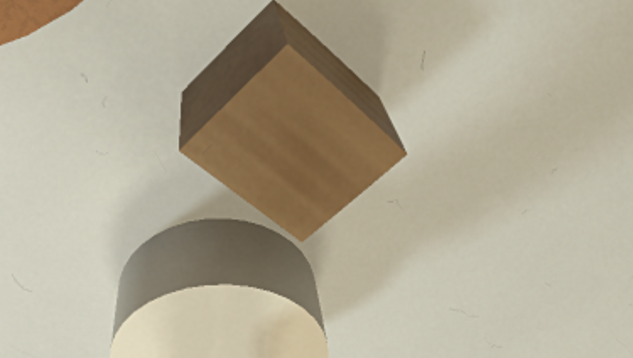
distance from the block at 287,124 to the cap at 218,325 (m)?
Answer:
0.043 meters
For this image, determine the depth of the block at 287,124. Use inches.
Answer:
3.9 inches
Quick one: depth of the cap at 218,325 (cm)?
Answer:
12.0 centimeters
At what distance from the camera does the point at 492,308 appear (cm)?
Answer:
15.7 centimeters
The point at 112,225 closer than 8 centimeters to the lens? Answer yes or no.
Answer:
no
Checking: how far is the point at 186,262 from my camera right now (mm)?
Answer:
119 millimeters
